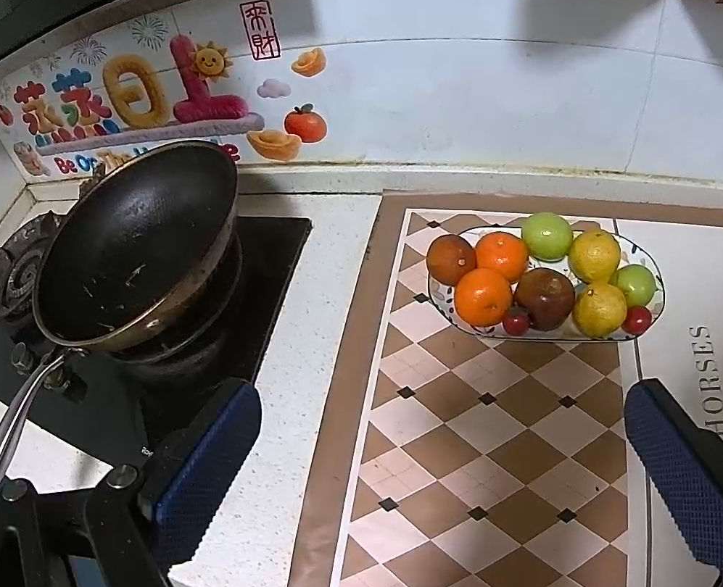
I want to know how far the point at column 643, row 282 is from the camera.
around 40.9 centimeters
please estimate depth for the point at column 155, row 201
around 57.7 centimeters
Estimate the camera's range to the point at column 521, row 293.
around 44.1 centimeters
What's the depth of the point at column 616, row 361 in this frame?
around 42.4 centimeters
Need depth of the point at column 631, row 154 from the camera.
around 49.7 centimeters
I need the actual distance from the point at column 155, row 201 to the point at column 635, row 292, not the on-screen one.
around 62.1 centimeters
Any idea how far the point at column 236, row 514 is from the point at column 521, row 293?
around 37.9 centimeters
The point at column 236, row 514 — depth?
around 41.1 centimeters
